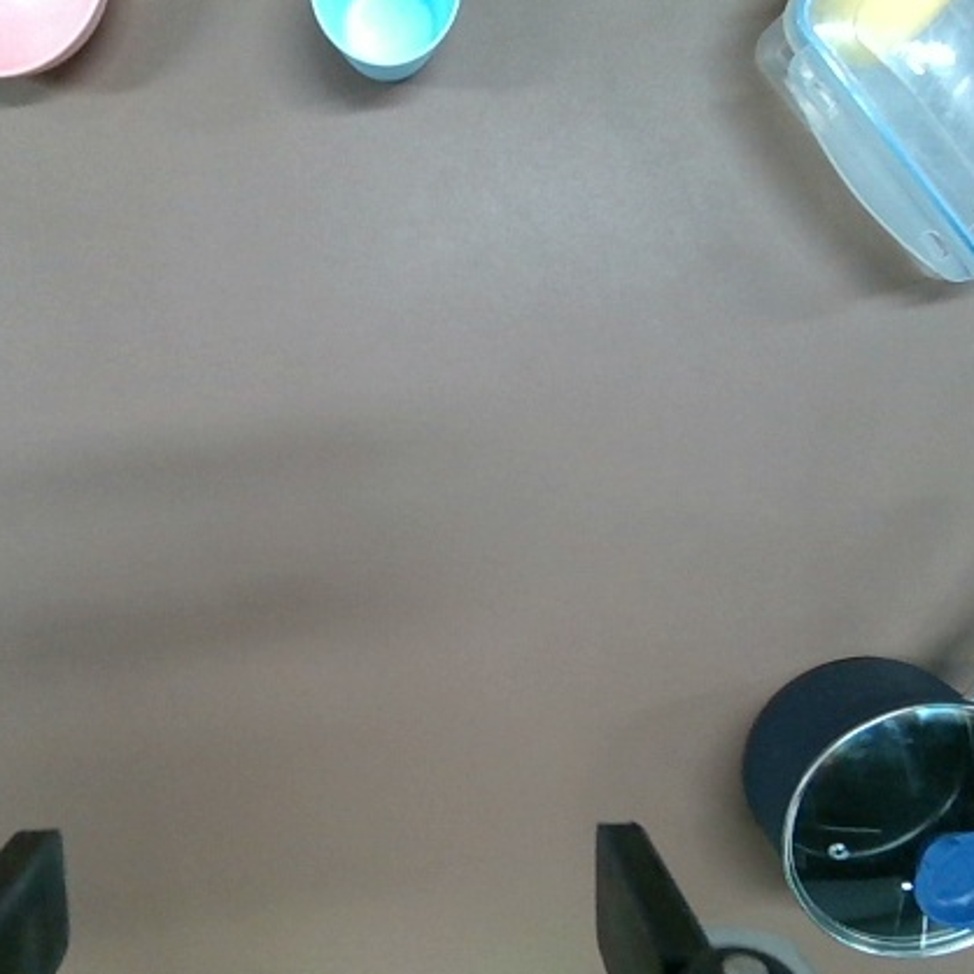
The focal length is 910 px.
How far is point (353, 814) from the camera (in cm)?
63.9
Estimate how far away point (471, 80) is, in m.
0.530
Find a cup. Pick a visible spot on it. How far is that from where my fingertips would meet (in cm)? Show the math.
Where the fingertips would meet: pixel (335, 837), depth ≈ 16.4 cm
Cup: pixel (385, 3), depth ≈ 51.3 cm
Ahead = object depth - fingertip depth = 51.3 - 16.4 = 34.9 cm
Right of the fingertips ≈ 0.5 cm
Down from the fingertips ≈ -34.9 cm
Distance = √(ahead² + right² + down²) = √(34.9² + 0.5² + (-34.9)²) = 49.4 cm
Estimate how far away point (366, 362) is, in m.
0.568
